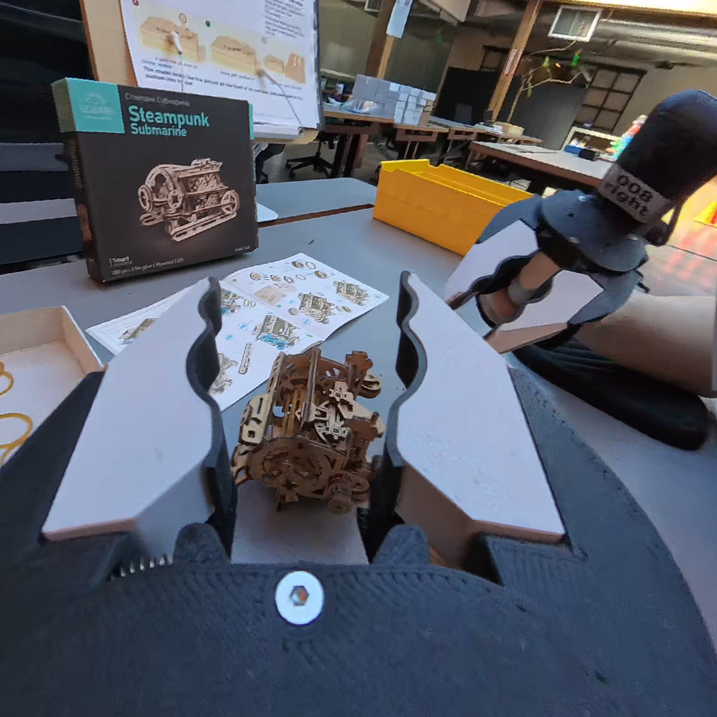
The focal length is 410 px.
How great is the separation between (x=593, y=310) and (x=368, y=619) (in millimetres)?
259

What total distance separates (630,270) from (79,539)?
321 mm

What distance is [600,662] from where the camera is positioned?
5.6 centimetres

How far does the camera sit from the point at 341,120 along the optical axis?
9.035 feet

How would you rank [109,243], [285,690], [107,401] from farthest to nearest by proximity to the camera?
[109,243] → [107,401] → [285,690]

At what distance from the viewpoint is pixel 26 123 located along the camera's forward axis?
931 millimetres

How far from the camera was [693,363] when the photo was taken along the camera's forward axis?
43.0 centimetres

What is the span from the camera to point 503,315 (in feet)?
1.087

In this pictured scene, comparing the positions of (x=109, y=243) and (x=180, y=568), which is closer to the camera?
(x=180, y=568)

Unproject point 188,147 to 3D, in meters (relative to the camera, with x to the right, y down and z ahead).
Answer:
(-0.175, -0.218, 0.374)

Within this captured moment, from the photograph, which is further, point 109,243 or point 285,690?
point 109,243

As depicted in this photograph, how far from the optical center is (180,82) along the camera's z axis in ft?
1.298

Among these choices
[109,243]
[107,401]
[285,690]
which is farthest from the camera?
[109,243]

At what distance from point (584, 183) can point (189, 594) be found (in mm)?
1967

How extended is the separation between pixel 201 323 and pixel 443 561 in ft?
0.244

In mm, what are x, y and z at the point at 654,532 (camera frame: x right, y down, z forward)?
(43, 24, 70)

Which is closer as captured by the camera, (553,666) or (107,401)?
(553,666)

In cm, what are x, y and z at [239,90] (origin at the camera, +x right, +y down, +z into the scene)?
(-15.2, -34.1, 46.1)

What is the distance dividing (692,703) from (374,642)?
0.116ft

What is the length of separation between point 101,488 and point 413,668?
5.2 centimetres

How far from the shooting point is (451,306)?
0.837 ft

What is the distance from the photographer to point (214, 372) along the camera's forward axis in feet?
0.352

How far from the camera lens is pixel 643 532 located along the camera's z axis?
0.228 ft
